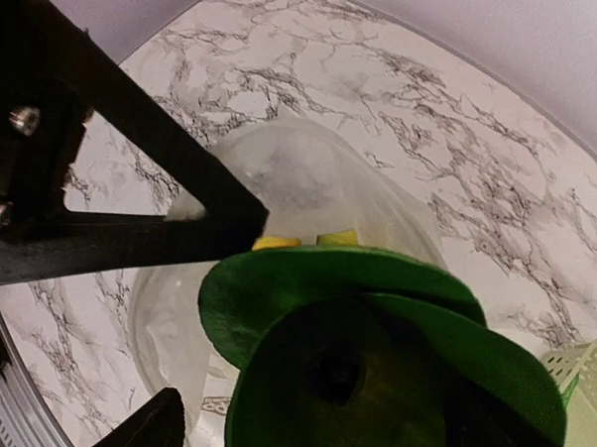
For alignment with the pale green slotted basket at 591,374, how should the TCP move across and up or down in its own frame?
right 26.8 centimetres, then down 13.1 centimetres

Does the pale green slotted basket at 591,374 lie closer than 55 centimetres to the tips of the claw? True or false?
true

